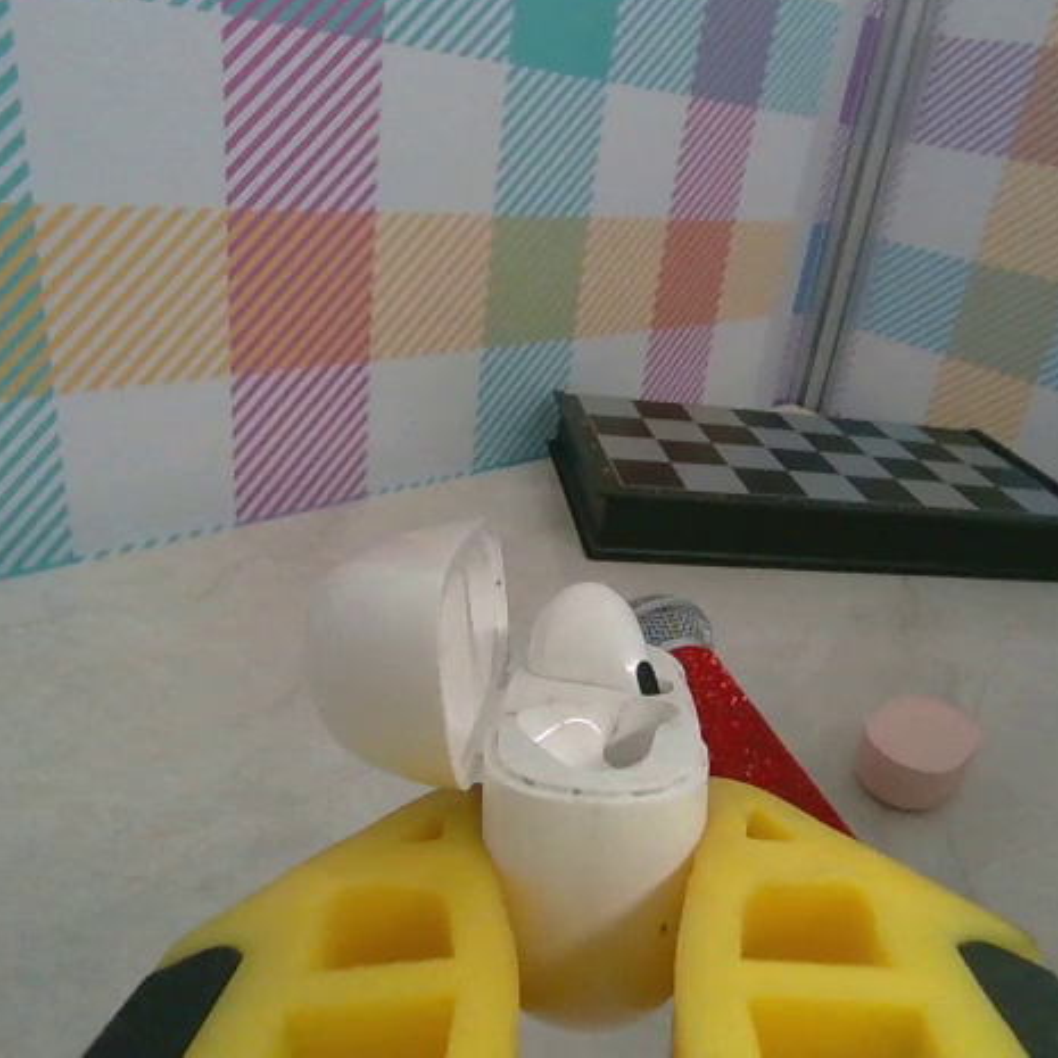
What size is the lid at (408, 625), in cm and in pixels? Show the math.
Real span ~ 2.1 cm
Edges: (398, 772), (415, 534)
Apparent span = sqrt((415 - 398)**2 + (772 - 534)**2) = 239 px
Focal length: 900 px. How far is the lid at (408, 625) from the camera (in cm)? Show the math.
Depth = focal length * real span / apparent span = 900 * 2.1 / 239 = 7.9 cm
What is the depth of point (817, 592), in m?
0.525
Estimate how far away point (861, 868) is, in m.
0.070
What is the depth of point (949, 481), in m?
0.612
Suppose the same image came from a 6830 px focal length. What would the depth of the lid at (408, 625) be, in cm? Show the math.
Depth = focal length * real span / apparent span = 6830 * 2.1 / 239 = 60.0 cm
